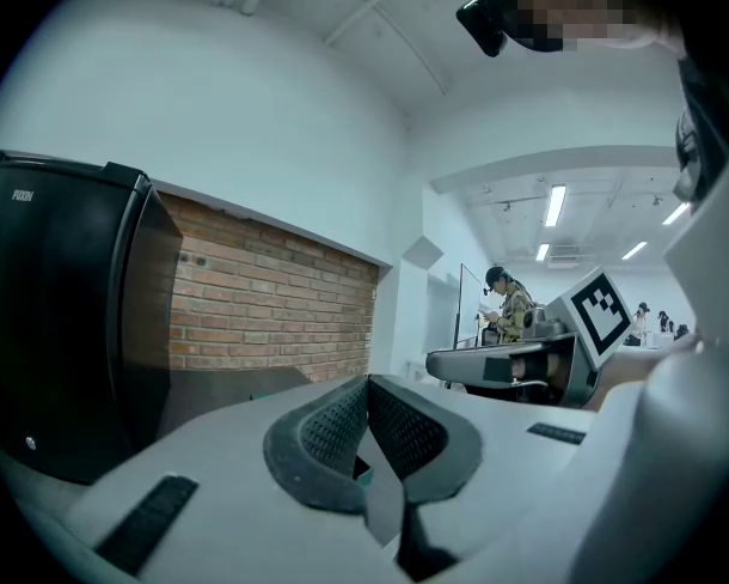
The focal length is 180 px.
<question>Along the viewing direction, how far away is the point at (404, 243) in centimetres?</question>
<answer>Approximately 123.0 cm.</answer>
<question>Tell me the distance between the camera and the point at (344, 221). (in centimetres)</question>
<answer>Approximately 94.6 cm.</answer>
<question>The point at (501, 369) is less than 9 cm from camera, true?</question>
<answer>No.</answer>
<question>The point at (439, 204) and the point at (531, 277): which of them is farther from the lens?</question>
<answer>The point at (531, 277).</answer>
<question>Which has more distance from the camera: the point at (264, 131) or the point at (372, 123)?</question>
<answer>The point at (372, 123).</answer>
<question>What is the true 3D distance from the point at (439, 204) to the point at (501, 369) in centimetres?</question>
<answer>Approximately 160.2 cm.</answer>
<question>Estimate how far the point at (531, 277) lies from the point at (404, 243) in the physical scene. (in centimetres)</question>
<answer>Approximately 488.2 cm.</answer>
